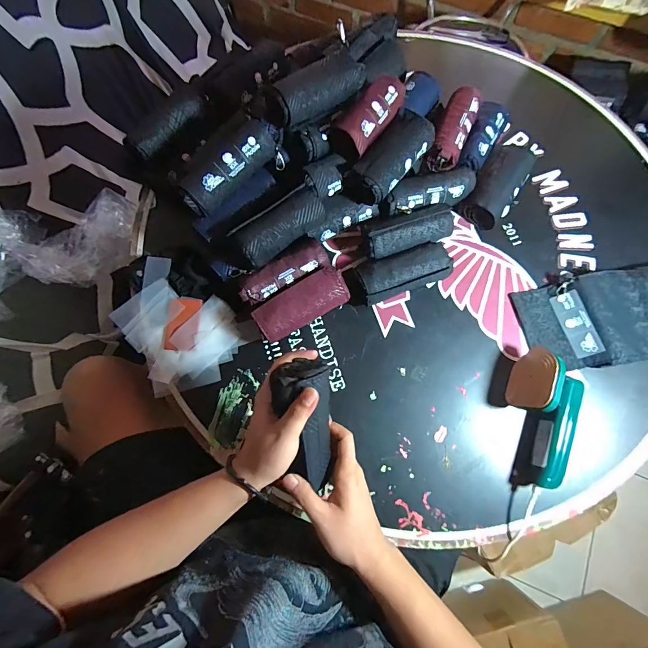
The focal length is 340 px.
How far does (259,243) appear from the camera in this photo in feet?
1.563

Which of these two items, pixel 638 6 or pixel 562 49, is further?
pixel 562 49

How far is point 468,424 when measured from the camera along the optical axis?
51.2 centimetres

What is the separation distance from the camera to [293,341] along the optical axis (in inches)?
21.69

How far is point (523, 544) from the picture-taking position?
764 mm

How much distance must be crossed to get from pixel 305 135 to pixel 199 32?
2.969ft

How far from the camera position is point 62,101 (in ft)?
3.041

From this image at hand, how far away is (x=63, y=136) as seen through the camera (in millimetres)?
912

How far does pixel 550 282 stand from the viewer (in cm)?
56.3

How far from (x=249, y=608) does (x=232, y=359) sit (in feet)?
1.092

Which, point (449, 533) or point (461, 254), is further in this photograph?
point (461, 254)

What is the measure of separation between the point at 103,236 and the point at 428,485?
868 mm

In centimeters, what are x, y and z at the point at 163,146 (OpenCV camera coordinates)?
(-26.1, -28.9, 55.0)

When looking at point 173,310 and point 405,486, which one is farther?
point 173,310

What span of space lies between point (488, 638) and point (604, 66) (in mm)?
1463

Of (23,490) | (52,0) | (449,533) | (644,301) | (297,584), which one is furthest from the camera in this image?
(52,0)

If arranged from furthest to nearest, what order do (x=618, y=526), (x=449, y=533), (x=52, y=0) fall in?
(x=618, y=526) > (x=52, y=0) > (x=449, y=533)

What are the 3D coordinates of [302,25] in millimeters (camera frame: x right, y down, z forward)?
(-82, -1126, 1275)

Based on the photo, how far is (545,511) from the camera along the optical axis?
0.484m

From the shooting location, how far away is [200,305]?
0.562 metres

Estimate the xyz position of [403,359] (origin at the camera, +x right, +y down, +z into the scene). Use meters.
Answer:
(0.127, 0.057, 0.540)

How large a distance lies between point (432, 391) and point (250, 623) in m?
0.368

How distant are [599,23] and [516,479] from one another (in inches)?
47.96
